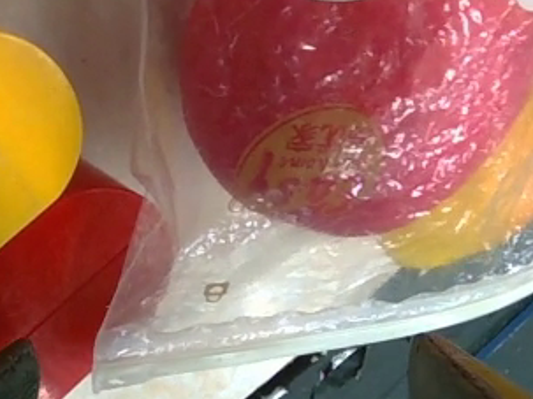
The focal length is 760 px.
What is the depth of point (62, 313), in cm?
16.1
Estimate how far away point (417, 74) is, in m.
0.134
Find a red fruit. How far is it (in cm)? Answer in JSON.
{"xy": [354, 97], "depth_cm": 13.5}
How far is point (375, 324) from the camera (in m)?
0.180
